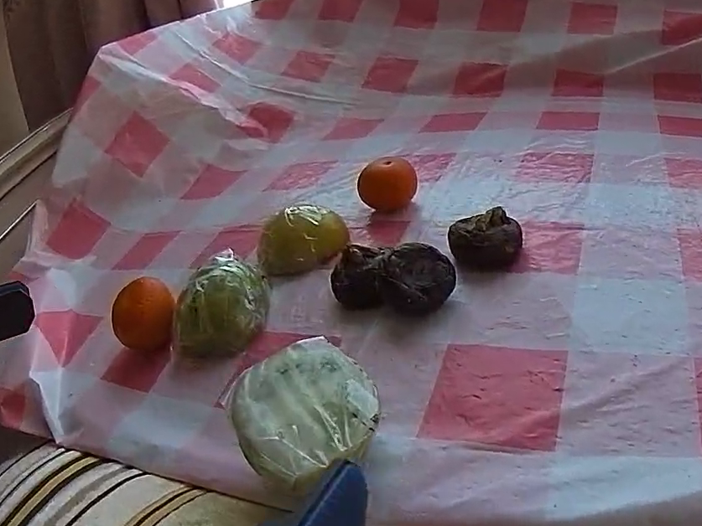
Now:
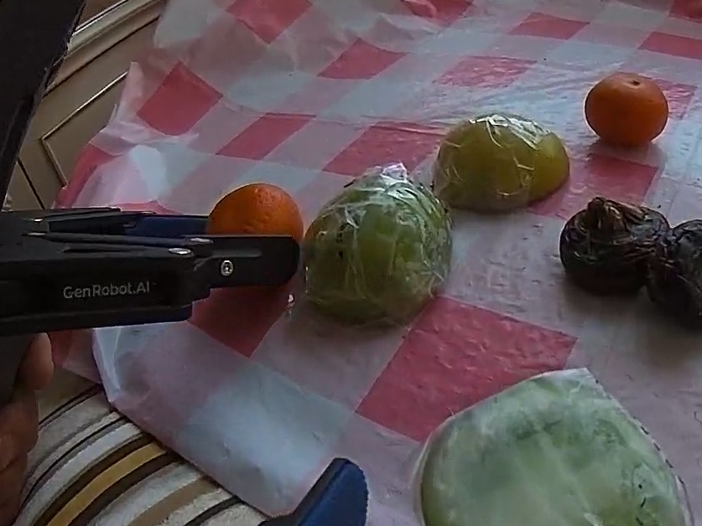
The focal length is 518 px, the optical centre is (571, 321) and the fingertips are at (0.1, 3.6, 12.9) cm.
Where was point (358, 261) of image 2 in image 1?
[206, 312]
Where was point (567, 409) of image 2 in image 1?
[309, 355]
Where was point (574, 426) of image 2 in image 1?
[312, 364]
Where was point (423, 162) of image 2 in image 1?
[254, 249]
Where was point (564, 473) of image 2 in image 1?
[304, 388]
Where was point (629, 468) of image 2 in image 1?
[341, 381]
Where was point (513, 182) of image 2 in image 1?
[305, 250]
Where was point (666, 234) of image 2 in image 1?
[386, 258]
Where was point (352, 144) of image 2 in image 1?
[208, 246]
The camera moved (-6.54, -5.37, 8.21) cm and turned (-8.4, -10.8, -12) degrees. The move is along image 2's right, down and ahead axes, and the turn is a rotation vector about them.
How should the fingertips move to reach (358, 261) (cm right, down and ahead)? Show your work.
In image 1: (206, 312)
Lens distortion: too large to triangulate
Depth ≈ 16.5 cm
Right of the camera ≈ -7.3 cm
Down from the camera ≈ -2.0 cm
From the fingertips = (right, down, depth) − fingertips = (-7.3, -2.0, 16.5) − (0.1, 3.6, 12.9) = (-7.4, -5.6, 3.6) cm
Is that point where the fingertips would close? no
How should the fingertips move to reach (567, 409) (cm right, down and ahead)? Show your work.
In image 1: (309, 355)
Lens distortion: large, but it mostly cancels out here
With the camera's turn undone = (309, 355) rotated by (8.4, 10.8, 12) degrees = (427, 238)
Parallax in y = 238 − 409 = -171 px
Pixels from centre = 238 − 321 = -83 px
Depth = (focal length × move down − pixels from centre × move ahead) / parallax = (518 × (-5.37) − (-83) × 8.21) / (-171) = (-2781.66 − (-681.43)) / (-171) = -2100.23 / (-171) = 12.3 cm
Right of the camera = (x − centre x) × depth / focal length = (567 − 571) × 12.3 / 518 = -0.1 cm
Down from the camera = (y − centre y) × depth / focal length = (409 − 321) × 12.3 / 518 = 2.1 cm
From the fingertips = (right, down, depth) − fingertips = (-0.1, 2.1, 12.3) − (0.1, 3.6, 12.9) = (-0.2, -1.5, -0.6) cm
Is that point where the fingertips would close? maybe
